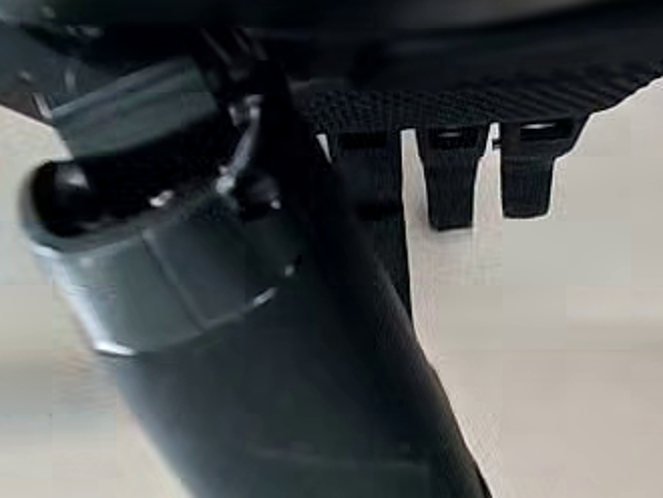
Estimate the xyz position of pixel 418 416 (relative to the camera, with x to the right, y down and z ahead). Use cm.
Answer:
(0.9, 1.7, 6.1)

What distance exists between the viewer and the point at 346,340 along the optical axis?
0.056 metres

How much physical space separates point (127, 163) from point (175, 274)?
0.012 meters

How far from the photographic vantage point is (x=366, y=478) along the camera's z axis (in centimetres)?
6.0

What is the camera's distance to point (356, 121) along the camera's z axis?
80 mm

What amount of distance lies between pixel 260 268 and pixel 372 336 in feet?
0.043

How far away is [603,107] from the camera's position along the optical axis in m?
0.080

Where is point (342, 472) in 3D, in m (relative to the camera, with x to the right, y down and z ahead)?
(0.001, 0.022, 0.059)

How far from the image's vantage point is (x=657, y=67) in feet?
0.217

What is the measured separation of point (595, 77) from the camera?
2.67 inches

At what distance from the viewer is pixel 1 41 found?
0.059m

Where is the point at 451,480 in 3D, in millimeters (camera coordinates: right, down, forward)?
(13, 25, 63)

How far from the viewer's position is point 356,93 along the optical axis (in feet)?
0.222

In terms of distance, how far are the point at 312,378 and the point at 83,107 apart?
0.032m

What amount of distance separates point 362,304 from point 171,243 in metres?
0.018

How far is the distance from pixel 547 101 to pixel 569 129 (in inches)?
1.70

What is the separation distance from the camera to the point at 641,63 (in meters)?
0.064

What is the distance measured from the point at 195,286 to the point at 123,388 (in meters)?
0.015
